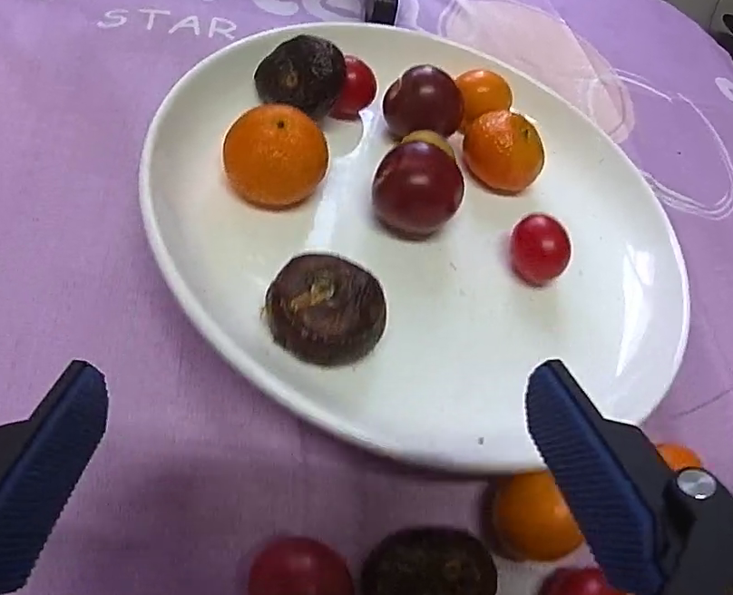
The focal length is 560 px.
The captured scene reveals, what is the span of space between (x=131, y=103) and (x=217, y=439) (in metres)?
0.176

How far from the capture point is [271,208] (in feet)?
0.779

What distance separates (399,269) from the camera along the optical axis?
0.237m

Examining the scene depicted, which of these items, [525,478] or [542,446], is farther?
[525,478]

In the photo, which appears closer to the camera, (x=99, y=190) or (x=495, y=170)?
(x=99, y=190)

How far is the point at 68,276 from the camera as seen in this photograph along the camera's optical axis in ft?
0.649

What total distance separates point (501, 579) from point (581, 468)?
0.377ft

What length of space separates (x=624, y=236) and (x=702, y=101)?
0.841 feet

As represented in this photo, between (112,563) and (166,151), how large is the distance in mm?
158

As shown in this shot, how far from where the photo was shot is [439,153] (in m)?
0.229

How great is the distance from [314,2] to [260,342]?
27.1 centimetres

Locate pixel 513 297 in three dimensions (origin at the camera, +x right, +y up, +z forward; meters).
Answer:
(0.066, -0.001, 0.246)

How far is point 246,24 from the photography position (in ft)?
1.011

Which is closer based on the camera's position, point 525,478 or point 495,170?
point 525,478

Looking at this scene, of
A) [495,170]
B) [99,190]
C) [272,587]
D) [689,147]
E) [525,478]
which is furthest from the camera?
[689,147]

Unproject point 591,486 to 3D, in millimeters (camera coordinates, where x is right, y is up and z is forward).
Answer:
(39, -33, 87)

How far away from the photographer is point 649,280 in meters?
0.256

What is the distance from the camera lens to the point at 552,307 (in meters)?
0.249

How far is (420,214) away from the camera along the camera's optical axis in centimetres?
22.8

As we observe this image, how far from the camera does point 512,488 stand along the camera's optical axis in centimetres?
17.7

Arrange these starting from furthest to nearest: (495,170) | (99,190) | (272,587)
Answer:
(495,170) → (99,190) → (272,587)

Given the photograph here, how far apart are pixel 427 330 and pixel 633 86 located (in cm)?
31.3

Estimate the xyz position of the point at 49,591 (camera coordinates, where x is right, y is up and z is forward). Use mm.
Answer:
(-95, -98, 138)
